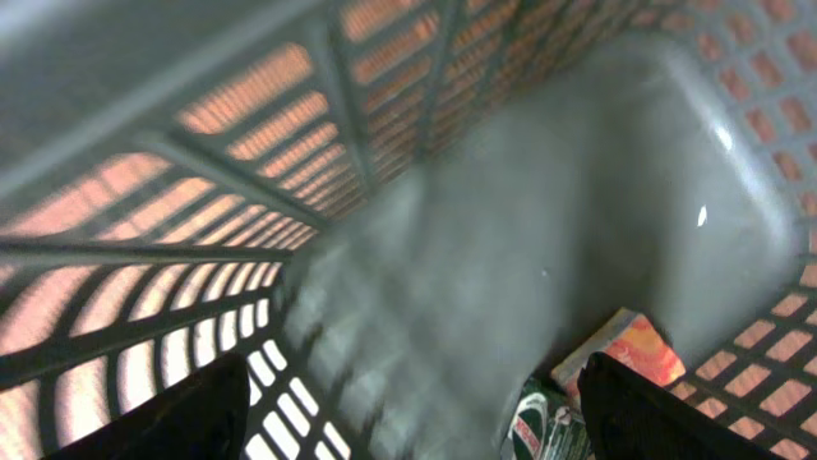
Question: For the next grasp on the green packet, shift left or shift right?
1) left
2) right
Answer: 2)

